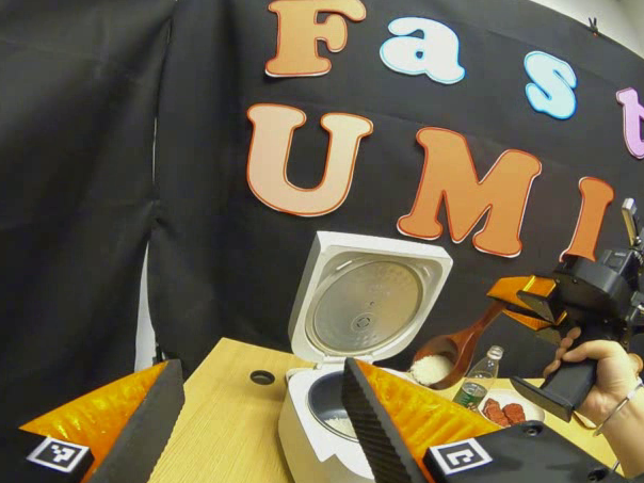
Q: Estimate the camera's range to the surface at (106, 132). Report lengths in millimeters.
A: About 635mm
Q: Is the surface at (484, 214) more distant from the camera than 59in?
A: No
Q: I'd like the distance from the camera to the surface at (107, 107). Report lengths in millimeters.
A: About 615mm
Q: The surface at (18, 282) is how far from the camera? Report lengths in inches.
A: About 17.4in
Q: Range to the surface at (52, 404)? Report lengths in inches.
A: About 20.8in
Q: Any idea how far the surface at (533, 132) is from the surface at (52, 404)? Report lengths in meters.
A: About 1.439m
